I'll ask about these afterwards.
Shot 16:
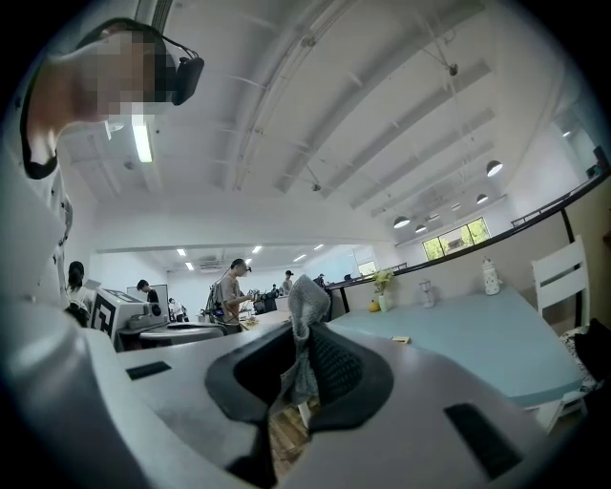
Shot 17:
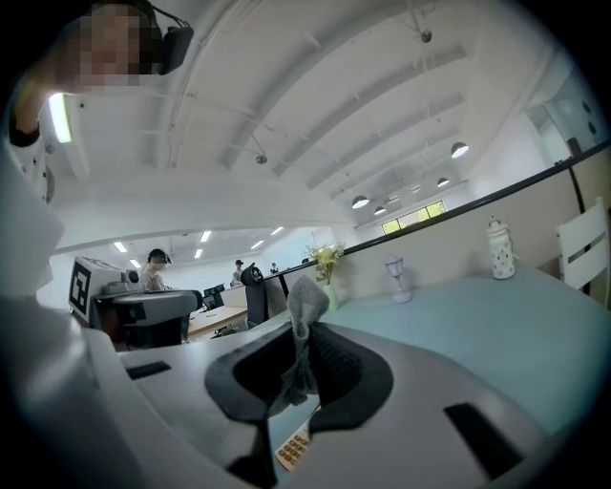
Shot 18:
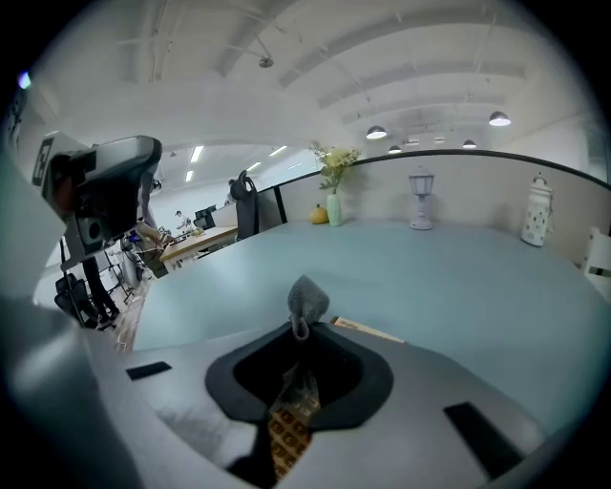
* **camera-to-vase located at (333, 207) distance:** 2 ft.
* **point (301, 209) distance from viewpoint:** 3 ft.
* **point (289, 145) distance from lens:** 9 ft.
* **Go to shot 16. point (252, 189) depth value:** 10 ft.
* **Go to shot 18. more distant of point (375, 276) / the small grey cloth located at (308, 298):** Point (375, 276).
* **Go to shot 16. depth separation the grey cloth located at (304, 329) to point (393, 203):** 16 ft.
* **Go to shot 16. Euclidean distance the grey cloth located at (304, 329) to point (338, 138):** 11 ft.
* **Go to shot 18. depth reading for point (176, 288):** 1 ft.
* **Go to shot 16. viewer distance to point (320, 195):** 13 ft.
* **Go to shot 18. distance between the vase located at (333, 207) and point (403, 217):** 1 ft.
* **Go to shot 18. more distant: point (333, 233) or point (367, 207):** Point (367, 207).
